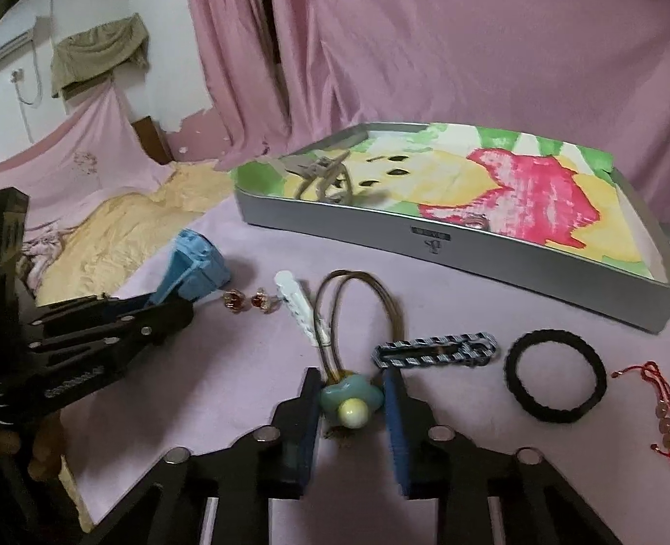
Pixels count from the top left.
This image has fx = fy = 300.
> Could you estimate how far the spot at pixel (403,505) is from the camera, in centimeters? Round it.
8 centimeters
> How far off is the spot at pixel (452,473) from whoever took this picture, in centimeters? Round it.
6 centimeters
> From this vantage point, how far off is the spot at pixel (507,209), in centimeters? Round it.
22 centimeters
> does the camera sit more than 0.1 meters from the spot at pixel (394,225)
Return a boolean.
True
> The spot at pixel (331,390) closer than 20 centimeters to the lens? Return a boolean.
True
